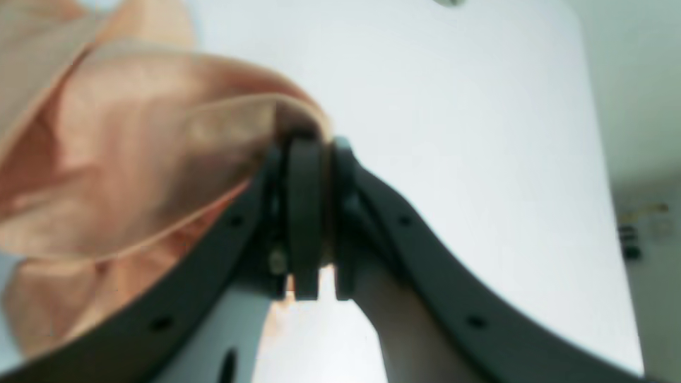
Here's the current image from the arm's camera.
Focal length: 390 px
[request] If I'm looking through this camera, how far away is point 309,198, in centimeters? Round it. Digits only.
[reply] 10
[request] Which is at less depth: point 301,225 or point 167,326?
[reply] point 167,326
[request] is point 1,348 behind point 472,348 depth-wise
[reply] yes
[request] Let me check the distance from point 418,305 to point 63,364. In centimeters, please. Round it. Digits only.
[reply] 5
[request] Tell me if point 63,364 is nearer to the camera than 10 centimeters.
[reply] yes
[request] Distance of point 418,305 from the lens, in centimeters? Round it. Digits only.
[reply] 7
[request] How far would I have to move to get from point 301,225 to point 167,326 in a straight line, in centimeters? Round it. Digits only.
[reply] 4
